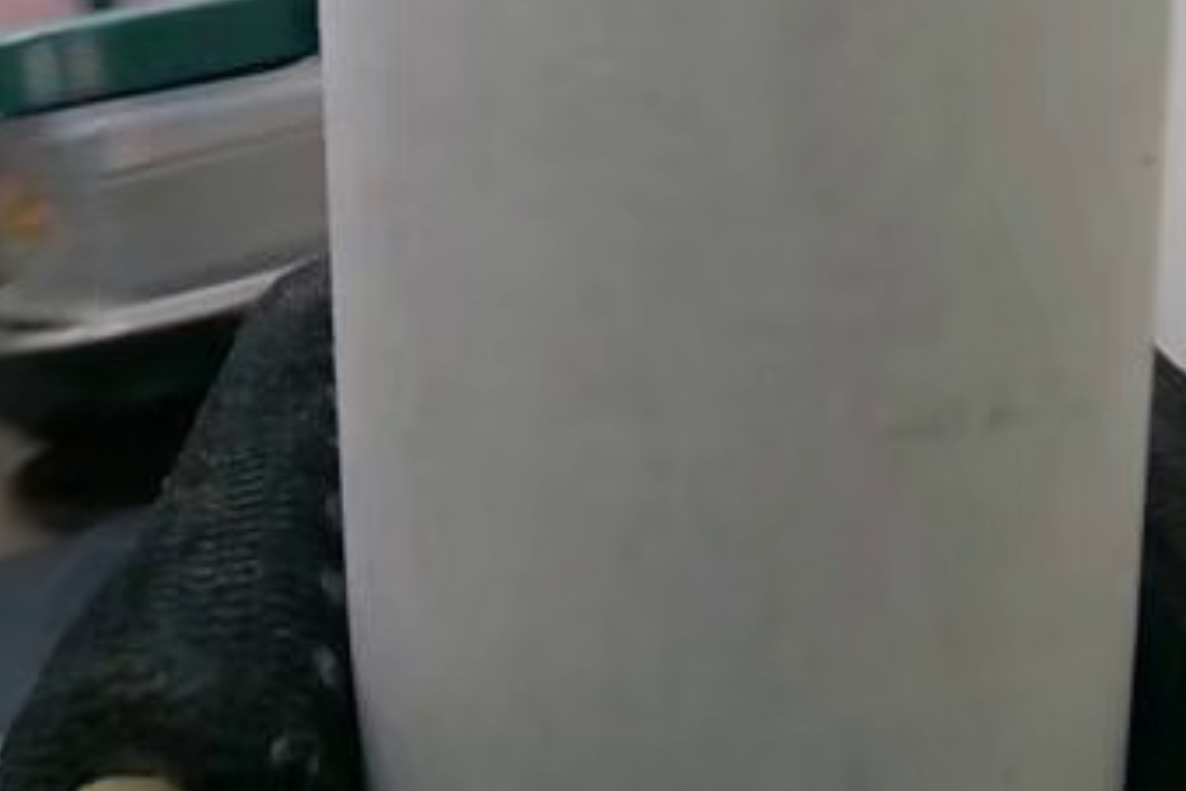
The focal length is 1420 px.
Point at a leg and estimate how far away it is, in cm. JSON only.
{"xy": [753, 246], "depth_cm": 5.3}
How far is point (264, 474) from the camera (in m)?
0.066
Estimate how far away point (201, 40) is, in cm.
91.8
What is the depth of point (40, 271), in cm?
98.7
